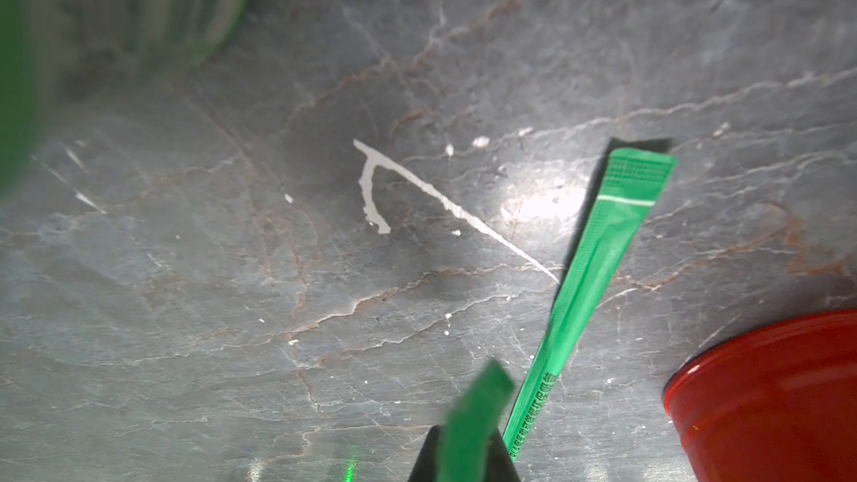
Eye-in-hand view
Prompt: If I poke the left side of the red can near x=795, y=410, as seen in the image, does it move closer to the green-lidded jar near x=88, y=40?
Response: no

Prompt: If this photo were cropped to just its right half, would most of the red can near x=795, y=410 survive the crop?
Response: yes

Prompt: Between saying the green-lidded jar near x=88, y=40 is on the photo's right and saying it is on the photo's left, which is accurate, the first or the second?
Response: the second

